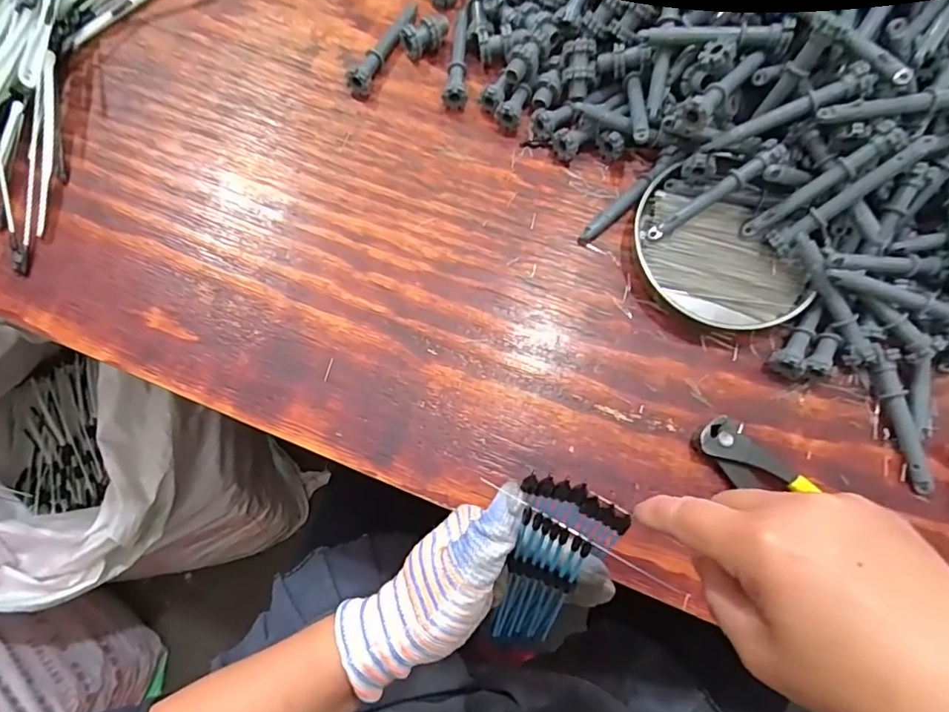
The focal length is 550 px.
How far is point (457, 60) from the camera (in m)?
0.435
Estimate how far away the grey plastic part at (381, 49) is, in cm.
44.3
